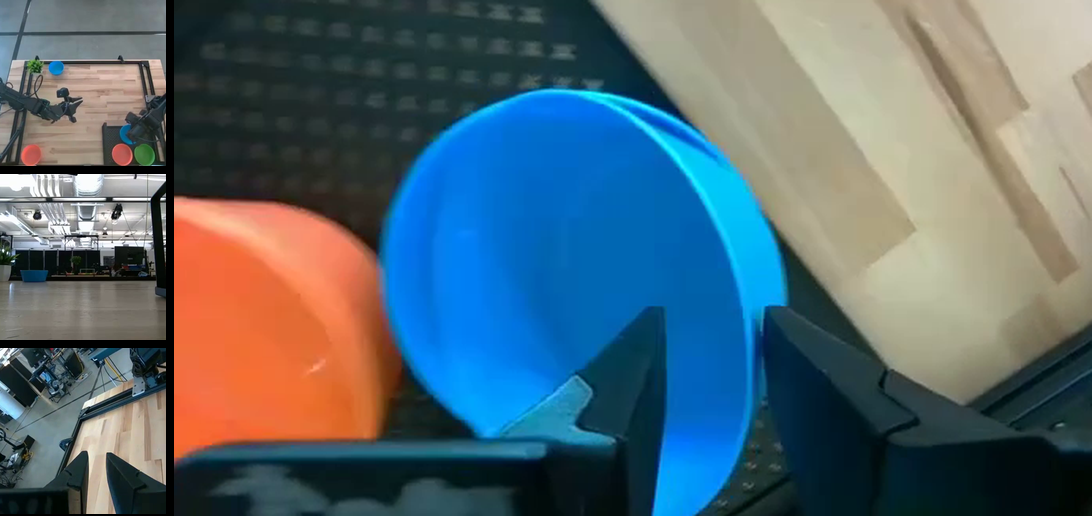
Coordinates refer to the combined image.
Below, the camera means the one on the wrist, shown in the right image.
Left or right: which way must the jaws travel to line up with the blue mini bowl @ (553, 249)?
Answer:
left
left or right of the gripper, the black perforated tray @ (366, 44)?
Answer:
left
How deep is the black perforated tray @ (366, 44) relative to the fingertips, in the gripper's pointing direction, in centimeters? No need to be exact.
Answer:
roughly 10 centimeters
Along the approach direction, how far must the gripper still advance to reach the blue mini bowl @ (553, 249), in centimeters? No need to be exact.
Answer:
roughly 5 centimeters
